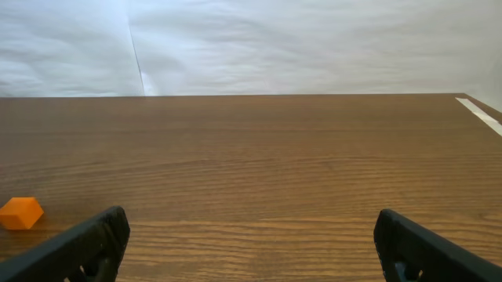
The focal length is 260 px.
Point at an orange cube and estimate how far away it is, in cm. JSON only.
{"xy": [22, 211], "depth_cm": 29.3}
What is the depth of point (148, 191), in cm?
35.7
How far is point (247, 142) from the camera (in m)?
0.459
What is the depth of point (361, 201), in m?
0.337
